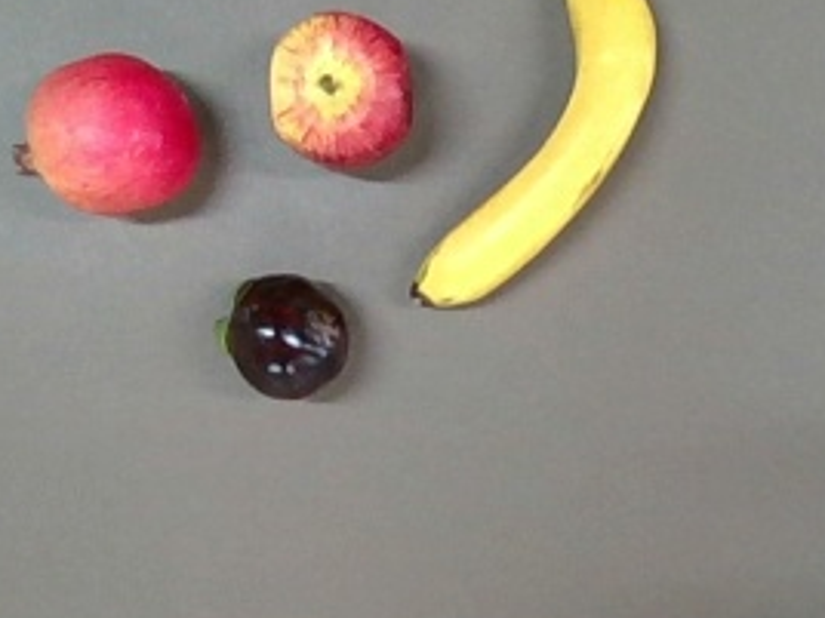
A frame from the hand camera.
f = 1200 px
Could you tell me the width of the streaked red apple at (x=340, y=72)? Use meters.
0.063
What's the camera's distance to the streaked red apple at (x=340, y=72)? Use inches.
21.1
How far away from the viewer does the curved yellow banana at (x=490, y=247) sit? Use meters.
0.570
